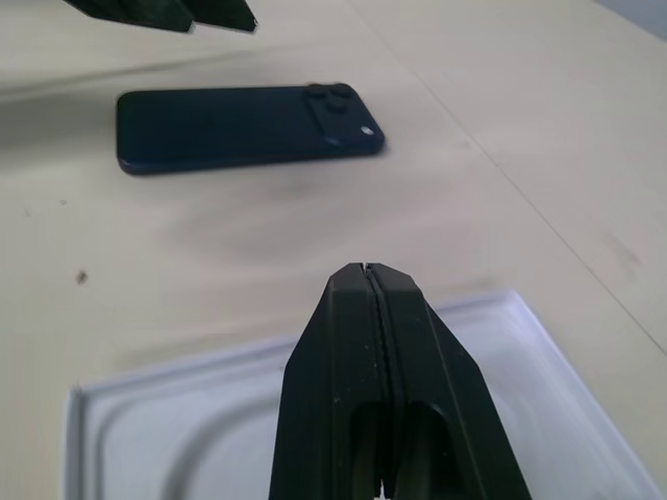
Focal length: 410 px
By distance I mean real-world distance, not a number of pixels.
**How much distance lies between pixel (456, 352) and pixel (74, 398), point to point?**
They're about 144 millimeters apart.

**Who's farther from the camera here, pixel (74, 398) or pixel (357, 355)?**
The farther one is pixel (74, 398).

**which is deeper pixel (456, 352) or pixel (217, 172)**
Looks like pixel (217, 172).

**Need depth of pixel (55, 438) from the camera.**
Maybe 141 millimeters.

